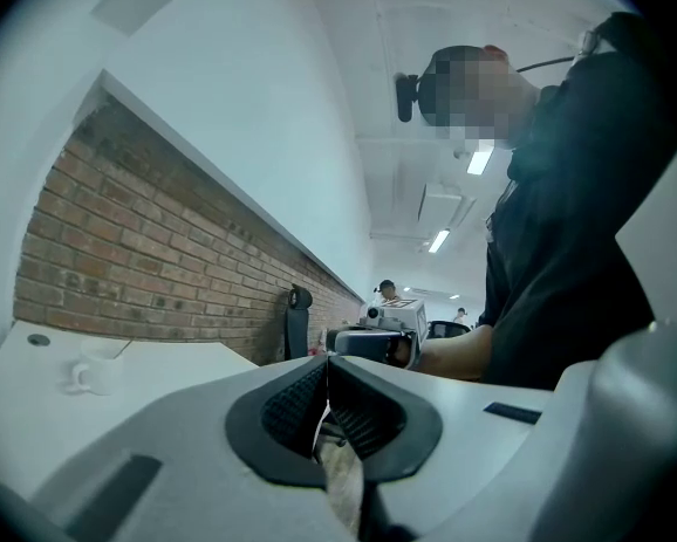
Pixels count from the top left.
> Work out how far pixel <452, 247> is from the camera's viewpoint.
4.09 m, roughly.
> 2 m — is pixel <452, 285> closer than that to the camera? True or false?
False.
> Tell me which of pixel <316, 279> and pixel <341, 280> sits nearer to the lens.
The closer one is pixel <316, 279>.
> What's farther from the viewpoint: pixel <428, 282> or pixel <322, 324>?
pixel <428, 282>
